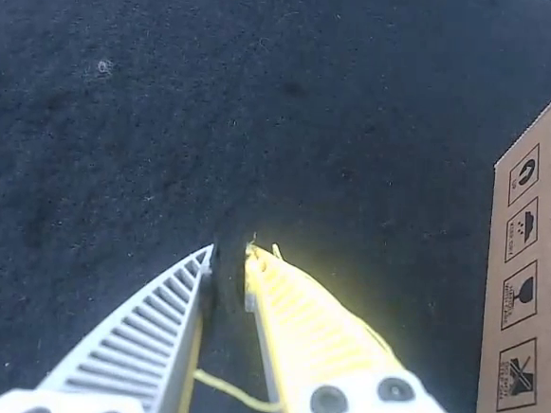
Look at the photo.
Is the gap between the camera and the point at 195,116 smaller than 200 mm? (yes/no)
no
What's the distance between the point at 195,116 and the point at 224,188, in millimetres? No need to be exact.
A straight line from the point at 195,116 to the point at 224,188 would be 70 mm long.
Quick one: depth of the point at 361,262, in millimetres? No need to be exact.
In this image, the depth of the point at 361,262 is roughly 238 mm.
Could you estimate how far the point at 412,235 is from the camera, in millimetres? No need to be exact.
Along the camera's viewing axis, the point at 412,235 is 250 mm out.
Answer this for the image: the point at 142,272 closer to the camera than the point at 224,188? (yes/no)
yes
Work out how far the point at 412,235 is from the point at 361,262. (Unit: millimetres) No need to be exact.
The estimated distance from the point at 361,262 to the point at 412,235 is 37 mm.
